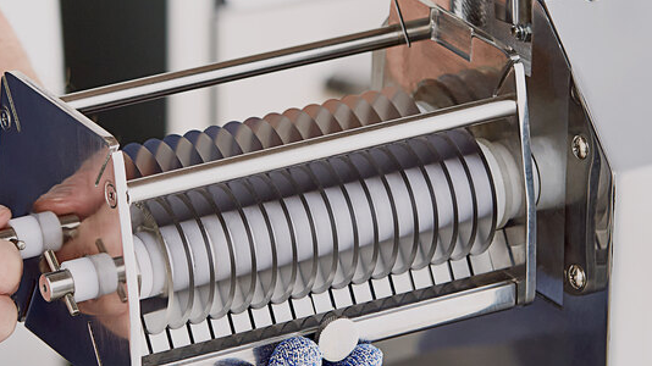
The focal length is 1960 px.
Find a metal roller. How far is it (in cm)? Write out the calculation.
Location: (311, 210)
Opposite edges: (139, 247), (502, 181)
Size in pixels = √((502 − 139)² + (247 − 181)²) = 369 px
True size ≈ 13.7 cm
Depth = focal length × true size / size in pixels = 1960 × 13.7 / 369 = 72.8 cm
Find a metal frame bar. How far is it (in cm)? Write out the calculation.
Location: (244, 67)
Opposite edges: (68, 104), (431, 27)
Size in pixels = √((431 − 68)² + (104 − 27)²) = 371 px
True size ≈ 14.5 cm
Depth = focal length × true size / size in pixels = 1960 × 14.5 / 371 = 76.6 cm
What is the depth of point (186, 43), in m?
1.59
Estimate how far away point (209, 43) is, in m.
1.59
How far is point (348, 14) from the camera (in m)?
1.64
